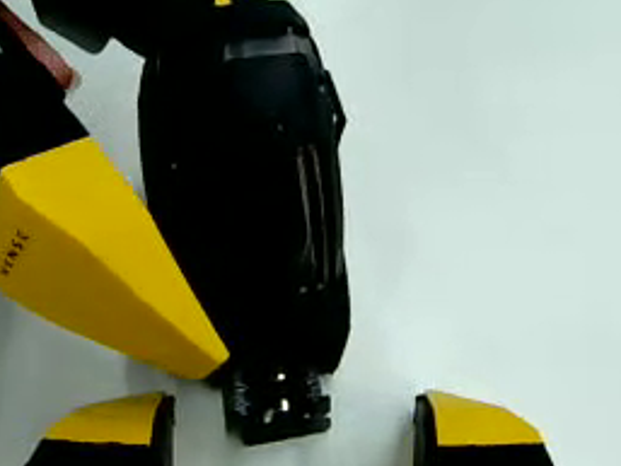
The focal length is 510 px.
What's the depth of the spot at (x=612, y=271) in this frame?
Answer: 162 millimeters
Guess how far the spot at (x=573, y=298) is from the lens.
Answer: 157 millimeters
How far does the camera sit from the spot at (x=598, y=170)?
Answer: 193 millimeters
What's the depth of the spot at (x=100, y=315) in this frame?
Answer: 77 millimeters
Can you tell how far the spot at (x=274, y=83) is from the camera?
Answer: 101 millimeters
How far off is the spot at (x=457, y=213) from whoever took this picture?
Answer: 182 millimeters
Find the distance between the spot at (x=598, y=170) and the spot at (x=399, y=177).
Answer: 88 millimeters
how far away is the spot at (x=399, y=177) from the camera in this shot
Answer: 194 millimeters
